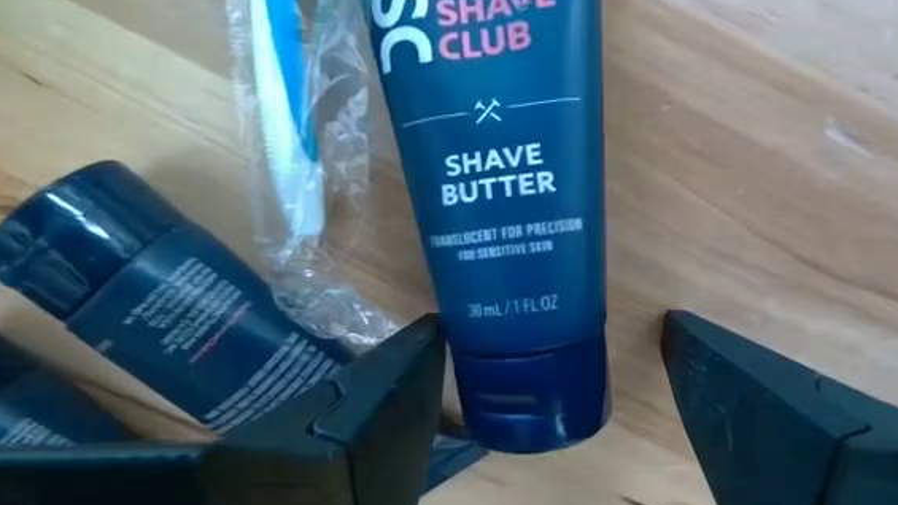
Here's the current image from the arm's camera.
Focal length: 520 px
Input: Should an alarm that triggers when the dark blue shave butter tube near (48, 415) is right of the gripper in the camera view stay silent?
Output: yes
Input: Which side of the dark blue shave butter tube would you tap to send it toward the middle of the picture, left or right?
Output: left
